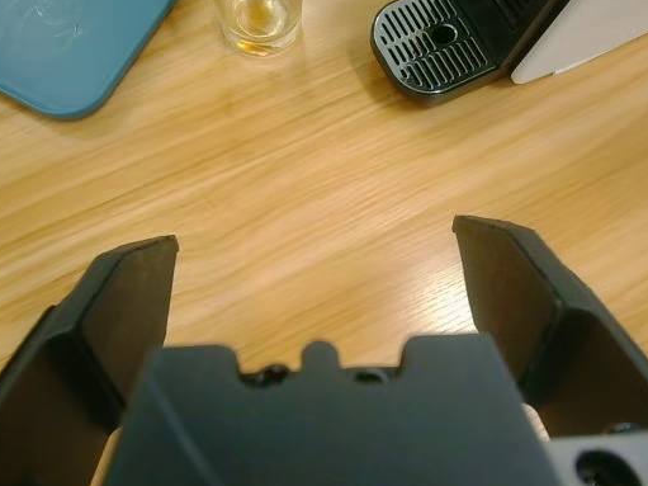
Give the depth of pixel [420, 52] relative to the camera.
11.6 in
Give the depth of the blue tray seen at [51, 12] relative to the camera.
12.1 in
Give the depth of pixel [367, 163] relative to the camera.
11.8 in
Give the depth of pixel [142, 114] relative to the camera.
11.7 in
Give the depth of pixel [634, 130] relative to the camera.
12.7 in
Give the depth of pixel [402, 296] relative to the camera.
11.0 in
